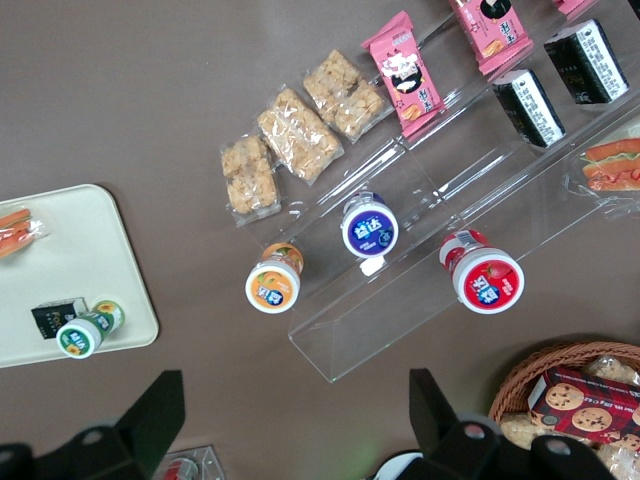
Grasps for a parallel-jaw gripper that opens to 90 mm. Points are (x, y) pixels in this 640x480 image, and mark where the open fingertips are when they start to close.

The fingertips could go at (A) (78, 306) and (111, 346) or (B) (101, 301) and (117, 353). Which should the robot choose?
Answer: A

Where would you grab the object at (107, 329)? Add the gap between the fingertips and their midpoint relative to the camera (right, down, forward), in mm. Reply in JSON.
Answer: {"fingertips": [[70, 312], [107, 348]], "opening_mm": 75, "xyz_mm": [-347, 133, 564]}

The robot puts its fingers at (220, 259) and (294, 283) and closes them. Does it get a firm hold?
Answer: No

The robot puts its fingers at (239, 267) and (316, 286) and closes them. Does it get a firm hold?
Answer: Yes

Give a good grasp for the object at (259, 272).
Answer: [[245, 264], [308, 292]]

